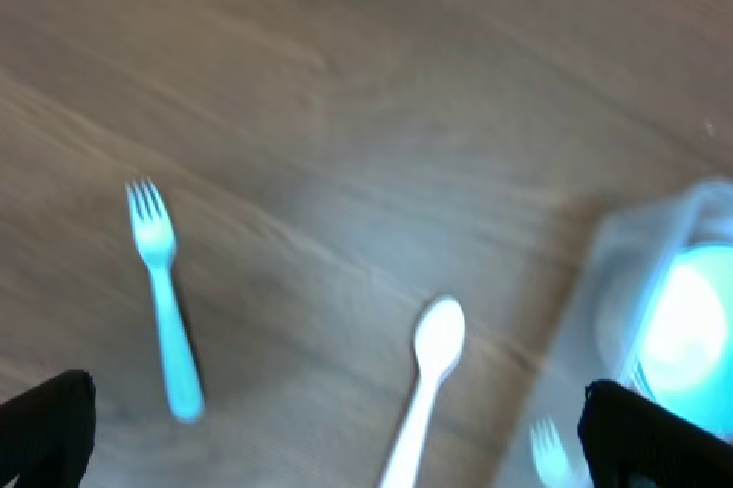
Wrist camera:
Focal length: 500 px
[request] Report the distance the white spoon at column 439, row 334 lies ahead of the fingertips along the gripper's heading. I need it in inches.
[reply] 8.4 inches
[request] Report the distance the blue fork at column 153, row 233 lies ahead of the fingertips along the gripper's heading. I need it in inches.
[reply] 8.9 inches
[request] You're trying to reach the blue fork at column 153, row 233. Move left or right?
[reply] left
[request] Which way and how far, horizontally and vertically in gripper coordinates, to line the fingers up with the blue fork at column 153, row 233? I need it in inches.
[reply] 5.0 inches to the left / 3.3 inches down
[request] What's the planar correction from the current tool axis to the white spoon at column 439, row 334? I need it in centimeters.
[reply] 7.1 centimeters to the right / 15.8 centimeters down
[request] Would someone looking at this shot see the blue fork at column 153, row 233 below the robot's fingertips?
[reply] no
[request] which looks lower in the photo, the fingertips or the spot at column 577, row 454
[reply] the spot at column 577, row 454
